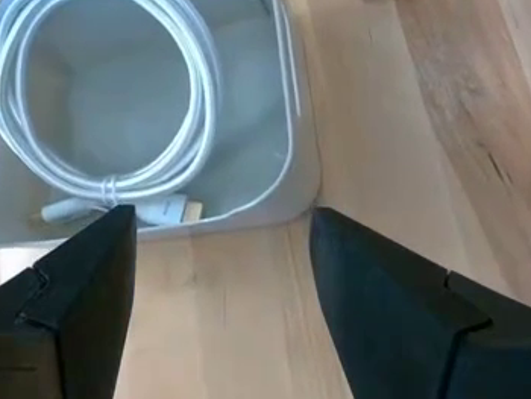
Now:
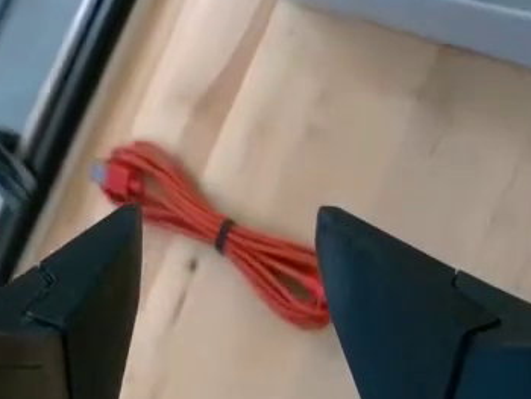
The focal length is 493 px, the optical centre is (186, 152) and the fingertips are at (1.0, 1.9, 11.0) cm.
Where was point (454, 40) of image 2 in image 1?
[191, 232]
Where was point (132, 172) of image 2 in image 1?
out of view
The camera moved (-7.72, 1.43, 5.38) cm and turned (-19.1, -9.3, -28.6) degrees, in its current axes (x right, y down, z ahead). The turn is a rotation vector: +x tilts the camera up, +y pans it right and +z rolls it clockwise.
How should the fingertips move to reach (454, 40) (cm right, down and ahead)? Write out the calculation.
Same point in image 1: (191, 232)
Lens distortion: small
Without the rotation = (191, 232) rotated by (19.1, 9.3, 28.6) degrees = (271, 85)
Shift in x = 271 − 454 = -183 px
Pixels from centre = 271 − 186 = 85 px
Depth = (focal length × move right − pixels from centre × move ahead) / shift = (493 × (-7.72) − 85 × 5.38) / (-183) = (-3805.96 − 457.3) / (-183) = -4263.26 / (-183) = 23.3 cm
Right of the camera = (x − centre x) × depth / focal length = (454 − 186) × 23.3 / 493 = 12.7 cm
Down from the camera = (y − centre y) × depth / focal length = (40 − 152) × 23.3 / 493 = -5.3 cm
Offset = (right, down, depth) − fingertips = (12.7, -5.3, 23.3) − (1.0, 1.9, 11.0) = (11.7, -7.2, 12.3) cm
If I closed now, would that point be between the fingertips? no
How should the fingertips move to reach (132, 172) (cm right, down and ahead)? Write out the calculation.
Same point in image 1: out of view, so can't triangulate
Depth by eye ≈ 30.1 cm
Right of the camera = (x − centre x) × depth / focal length = (132 − 186) × 30.1 / 493 = -3.3 cm
Down from the camera = (y − centre y) × depth / focal length = (172 − 152) × 30.1 / 493 = 1.2 cm
Offset = (right, down, depth) − fingertips = (-3.3, 1.2, 30.1) − (1.0, 1.9, 11.0) = (-4.3, -0.7, 19.1) cm
If I closed now, would that point be between the fingertips? no
